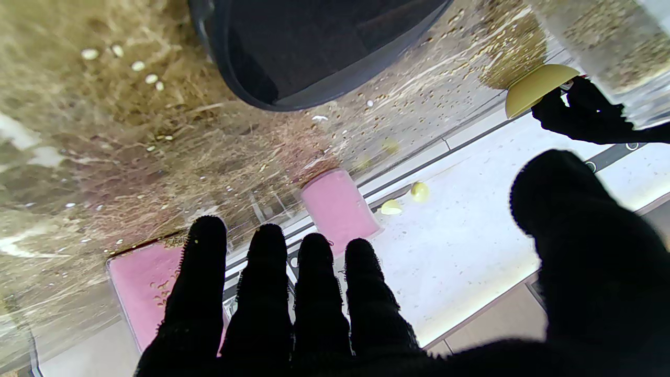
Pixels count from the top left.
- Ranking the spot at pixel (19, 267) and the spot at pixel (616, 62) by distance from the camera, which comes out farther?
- The spot at pixel (19, 267).
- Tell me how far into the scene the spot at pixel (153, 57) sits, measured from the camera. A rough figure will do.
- Around 8 centimeters.
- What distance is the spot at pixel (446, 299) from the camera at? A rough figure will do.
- Around 62 centimeters.
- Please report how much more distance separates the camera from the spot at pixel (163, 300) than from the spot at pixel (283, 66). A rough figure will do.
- Around 11 centimeters.
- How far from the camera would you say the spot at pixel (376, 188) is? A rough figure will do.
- Around 65 centimeters.
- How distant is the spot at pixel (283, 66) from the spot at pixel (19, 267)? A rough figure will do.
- Around 17 centimeters.
